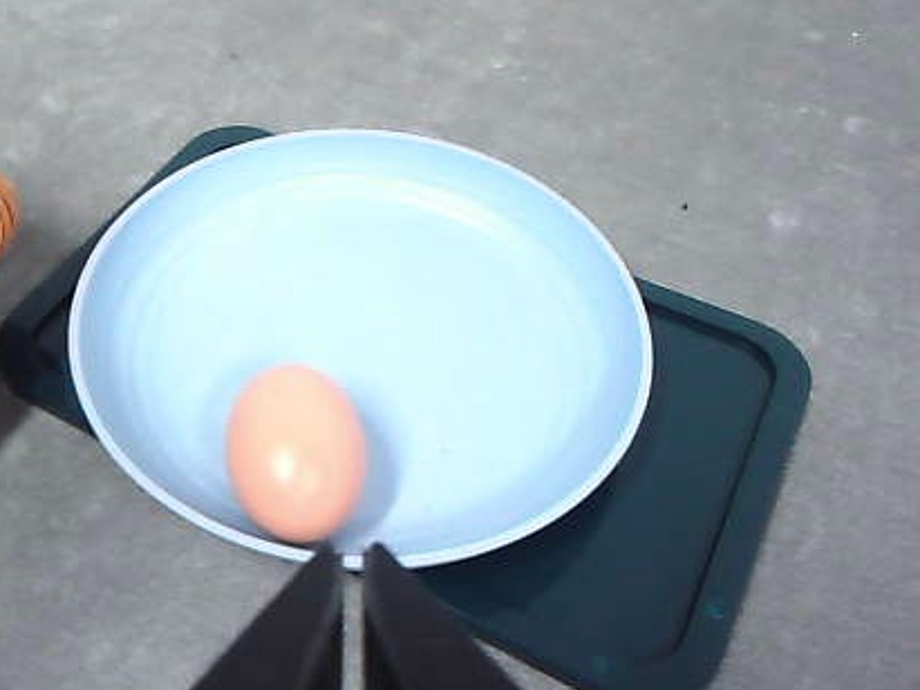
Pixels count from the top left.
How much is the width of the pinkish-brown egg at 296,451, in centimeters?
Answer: Around 4.2 centimeters, I'd say.
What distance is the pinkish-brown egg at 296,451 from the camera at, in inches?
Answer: Its depth is about 11.7 inches.
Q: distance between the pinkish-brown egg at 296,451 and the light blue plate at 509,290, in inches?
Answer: roughly 5.1 inches
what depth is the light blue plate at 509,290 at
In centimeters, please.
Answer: That's 38.8 centimeters.
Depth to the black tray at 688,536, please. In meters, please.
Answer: Around 0.331 meters.
